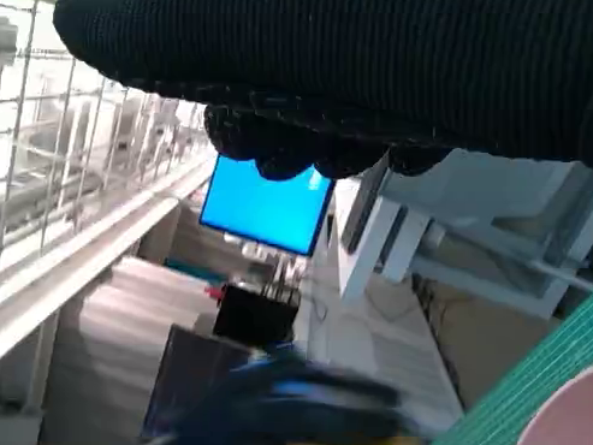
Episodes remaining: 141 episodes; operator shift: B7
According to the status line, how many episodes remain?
There are 141 episodes remaining.

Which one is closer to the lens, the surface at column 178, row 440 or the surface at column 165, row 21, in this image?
The surface at column 165, row 21

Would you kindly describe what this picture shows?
The picture shows a tilted indoor workspace with a white wire grid on the left, a lit blue screen in the background, a black ribbed object across the top, a blurred dark blue shape at the bottom, and green and pink surfaces at the lower right.

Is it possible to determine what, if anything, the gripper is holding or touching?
It is not clear from this view whether the gripper is holding or touching anything.

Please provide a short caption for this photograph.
A tilted view of an indoor workspace shows a bright blue screen behind a dark ribbed object.

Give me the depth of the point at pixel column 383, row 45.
6 centimetres

